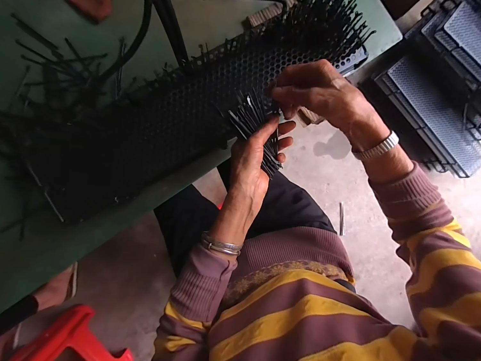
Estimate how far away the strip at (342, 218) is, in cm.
107.2
